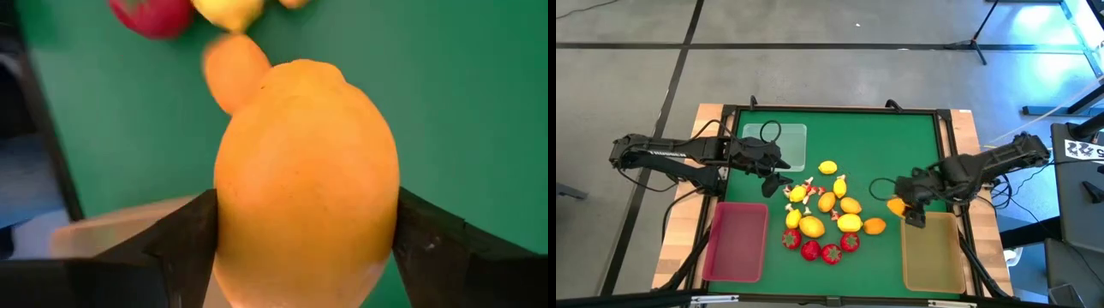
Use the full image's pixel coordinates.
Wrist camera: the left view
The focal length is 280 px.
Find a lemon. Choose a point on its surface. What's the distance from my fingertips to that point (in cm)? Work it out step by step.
Where the fingertips would meet: at (300, 202), depth ≈ 10.9 cm
Lemon: at (305, 179), depth ≈ 8.2 cm
Ahead = object depth - fingertip depth = 8.2 - 10.9 = -2.7 cm
Right of the fingertips ≈ -0.1 cm
Down from the fingertips ≈ -1.1 cm
Straight-line distance = √(ahead² + right² + down²) = √((-2.7)² + (-0.1)² + (-1.1)²) = 2.9 cm
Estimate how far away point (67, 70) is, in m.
0.326
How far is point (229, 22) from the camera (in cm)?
24.4
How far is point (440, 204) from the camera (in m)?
0.275
